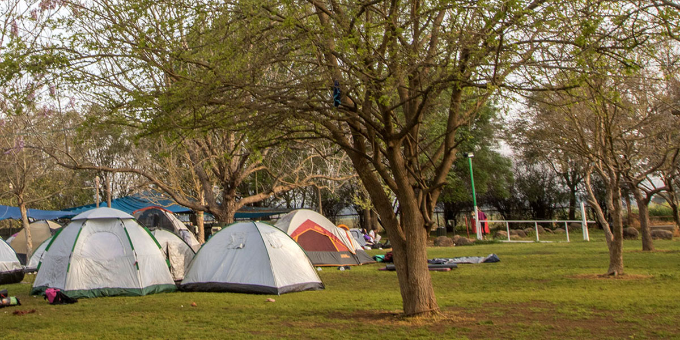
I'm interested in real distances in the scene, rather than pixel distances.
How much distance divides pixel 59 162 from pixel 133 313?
6.39m

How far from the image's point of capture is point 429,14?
686cm

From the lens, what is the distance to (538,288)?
10281mm

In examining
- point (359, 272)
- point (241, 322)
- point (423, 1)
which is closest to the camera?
point (423, 1)

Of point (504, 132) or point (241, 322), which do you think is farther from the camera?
point (504, 132)

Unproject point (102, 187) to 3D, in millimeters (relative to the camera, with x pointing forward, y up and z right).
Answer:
(35594, -1019, -13975)

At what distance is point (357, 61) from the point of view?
6.54 metres

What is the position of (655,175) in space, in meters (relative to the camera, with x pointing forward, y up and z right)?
(19.47, -0.19, 10.18)

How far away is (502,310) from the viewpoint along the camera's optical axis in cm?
812

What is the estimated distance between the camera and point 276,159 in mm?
19562

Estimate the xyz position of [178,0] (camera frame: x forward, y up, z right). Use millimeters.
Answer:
(7391, 2077, -1973)

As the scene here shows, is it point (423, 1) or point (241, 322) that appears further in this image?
point (241, 322)

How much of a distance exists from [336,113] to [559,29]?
2643mm

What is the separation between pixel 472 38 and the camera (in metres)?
6.30

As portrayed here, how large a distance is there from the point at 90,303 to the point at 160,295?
127 cm

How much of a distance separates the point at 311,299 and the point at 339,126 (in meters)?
3.59

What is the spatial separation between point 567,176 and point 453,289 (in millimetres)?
25339

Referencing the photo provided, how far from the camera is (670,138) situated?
16031mm

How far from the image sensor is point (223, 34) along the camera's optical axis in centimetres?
732

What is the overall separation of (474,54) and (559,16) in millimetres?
914

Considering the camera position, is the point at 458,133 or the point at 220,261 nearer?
the point at 220,261

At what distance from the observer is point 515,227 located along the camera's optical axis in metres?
33.2

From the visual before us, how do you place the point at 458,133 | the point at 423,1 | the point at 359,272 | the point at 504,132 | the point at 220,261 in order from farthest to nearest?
the point at 458,133 > the point at 504,132 > the point at 359,272 > the point at 220,261 > the point at 423,1
